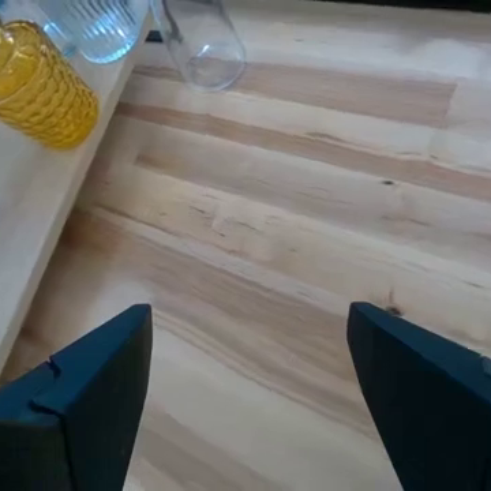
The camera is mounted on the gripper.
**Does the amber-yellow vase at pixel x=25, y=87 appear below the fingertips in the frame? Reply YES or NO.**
NO

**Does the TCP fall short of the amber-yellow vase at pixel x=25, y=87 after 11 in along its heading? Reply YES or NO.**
NO

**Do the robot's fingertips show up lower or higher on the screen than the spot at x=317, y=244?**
lower

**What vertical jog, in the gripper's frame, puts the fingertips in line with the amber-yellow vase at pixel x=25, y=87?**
5.1 cm up

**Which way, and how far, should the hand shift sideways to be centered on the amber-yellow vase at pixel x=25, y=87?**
14.0 cm to the left

